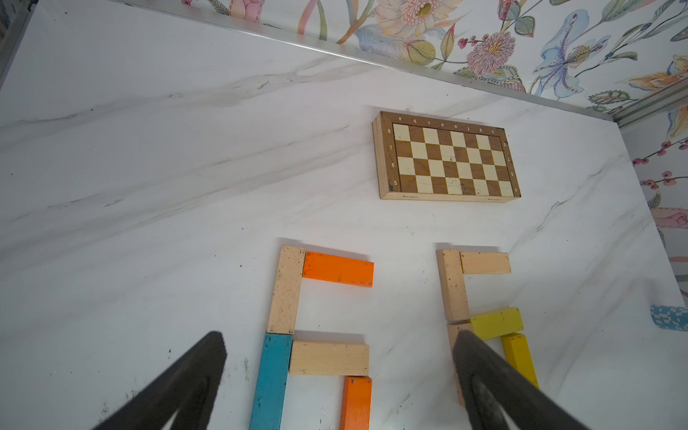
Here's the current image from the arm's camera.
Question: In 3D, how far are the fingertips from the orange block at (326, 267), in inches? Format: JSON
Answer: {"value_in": 7.8}

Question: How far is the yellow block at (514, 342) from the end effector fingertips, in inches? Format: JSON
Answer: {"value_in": 14.3}

